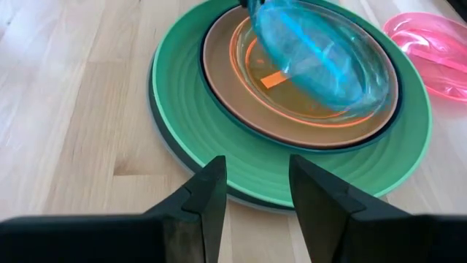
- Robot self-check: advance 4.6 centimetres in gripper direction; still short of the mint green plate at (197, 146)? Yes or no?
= yes
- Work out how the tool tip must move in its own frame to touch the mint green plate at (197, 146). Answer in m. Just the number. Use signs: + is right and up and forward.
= [-0.039, -0.020, 0.075]
